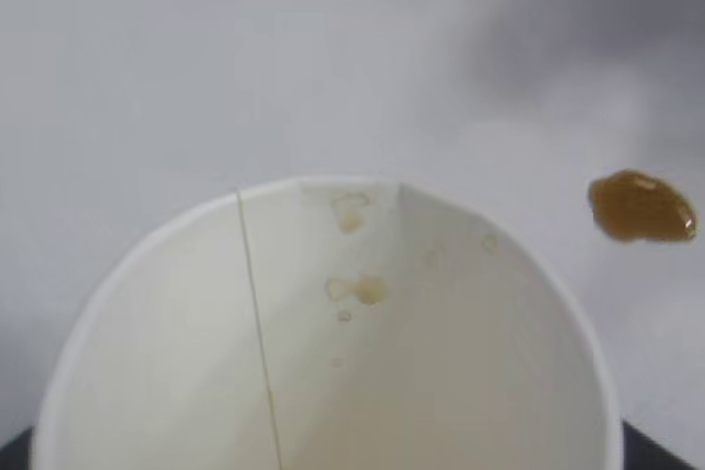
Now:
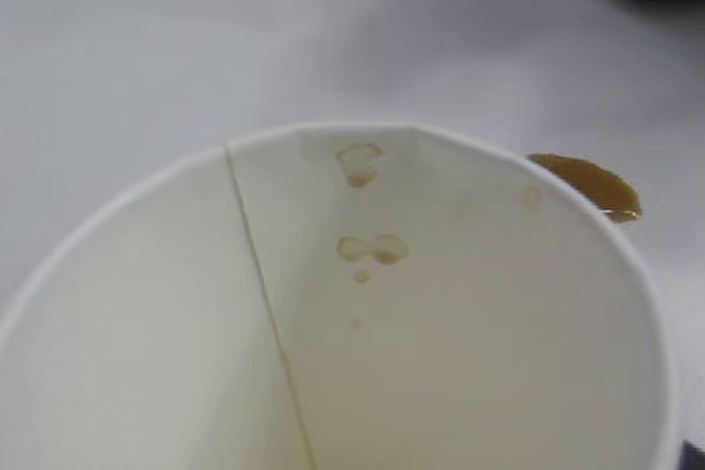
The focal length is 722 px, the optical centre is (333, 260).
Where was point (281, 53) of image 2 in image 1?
[403, 56]
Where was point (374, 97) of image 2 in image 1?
[479, 115]
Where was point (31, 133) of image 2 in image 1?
[194, 123]
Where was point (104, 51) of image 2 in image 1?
[247, 35]
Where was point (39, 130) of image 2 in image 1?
[201, 121]
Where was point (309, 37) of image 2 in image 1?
[429, 39]
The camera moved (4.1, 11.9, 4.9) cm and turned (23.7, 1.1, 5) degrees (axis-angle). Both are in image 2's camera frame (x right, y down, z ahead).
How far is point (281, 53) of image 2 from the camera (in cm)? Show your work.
Match in image 1: (403, 56)
Lens distortion: small
With the camera's turn undone = (403, 56) rotated by (-23.7, -1.1, -5) degrees = (382, 356)
Parallax in y = 356 - 53 = 303 px
Pixels from centre = 356 - 260 = 96 px
Depth = (focal length × move down - pixels from centre × move ahead) / parallax = (722 × 11.9 - 96 × 4.9) / 303 = (8591.8 - 470.4) / 303 = 8121.4 / 303 = 26.8 cm
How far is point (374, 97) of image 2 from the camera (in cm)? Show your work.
Match in image 1: (479, 115)
Lens distortion: small
With the camera's turn undone = (479, 115) rotated by (-23.7, -1.1, -5) degrees = (465, 406)
Parallax in y = 406 - 97 = 309 px
Pixels from centre = 406 - 260 = 146 px
Depth = (focal length × move down - pixels from centre × move ahead) / parallax = (722 × 11.9 - 146 × 4.9) / 309 = (8591.8 - 715.4) / 309 = 7876.4 / 309 = 25.5 cm
